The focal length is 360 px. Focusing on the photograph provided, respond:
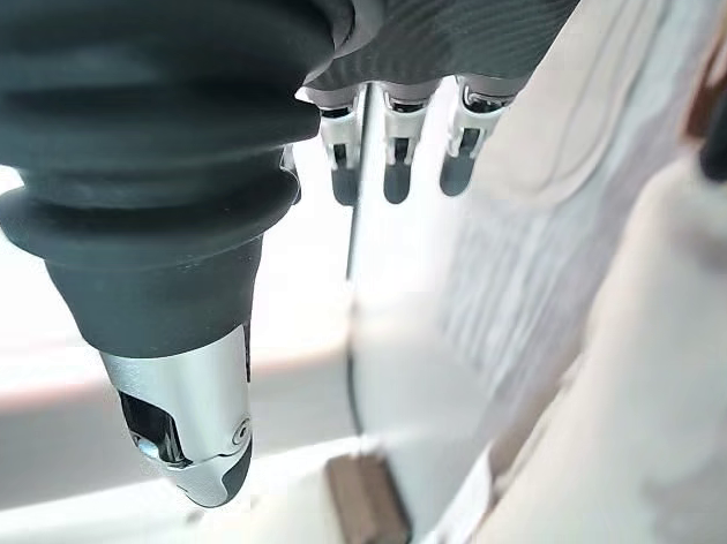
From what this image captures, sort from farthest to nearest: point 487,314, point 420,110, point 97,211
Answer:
point 487,314, point 420,110, point 97,211

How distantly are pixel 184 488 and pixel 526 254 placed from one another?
95.6 centimetres

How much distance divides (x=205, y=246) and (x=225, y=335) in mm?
26

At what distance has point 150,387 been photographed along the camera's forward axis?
0.075 metres

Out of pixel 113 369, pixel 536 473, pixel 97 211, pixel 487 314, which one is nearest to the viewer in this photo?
pixel 97 211

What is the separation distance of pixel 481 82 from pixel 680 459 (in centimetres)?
35.6

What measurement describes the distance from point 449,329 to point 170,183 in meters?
1.291

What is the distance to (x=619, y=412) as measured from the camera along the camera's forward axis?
1.142ft

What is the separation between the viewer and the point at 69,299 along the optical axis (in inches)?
2.63

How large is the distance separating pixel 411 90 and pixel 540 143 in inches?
34.61

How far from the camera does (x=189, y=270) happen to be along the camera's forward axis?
6.4 cm

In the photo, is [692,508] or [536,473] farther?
[536,473]

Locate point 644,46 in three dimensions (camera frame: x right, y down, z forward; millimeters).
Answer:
(480, -385, 656)

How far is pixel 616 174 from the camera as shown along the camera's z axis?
0.716m

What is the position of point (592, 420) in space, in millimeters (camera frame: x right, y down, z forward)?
(231, 150, 371)

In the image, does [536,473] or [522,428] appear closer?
[536,473]

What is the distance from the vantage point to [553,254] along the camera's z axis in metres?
0.857

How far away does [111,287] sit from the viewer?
62mm

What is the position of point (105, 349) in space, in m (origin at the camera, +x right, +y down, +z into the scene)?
(-0.054, 0.016, 0.072)

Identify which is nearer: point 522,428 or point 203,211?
point 203,211

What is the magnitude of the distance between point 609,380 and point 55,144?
448 millimetres

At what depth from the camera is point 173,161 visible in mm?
53

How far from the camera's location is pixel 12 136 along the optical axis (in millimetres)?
48
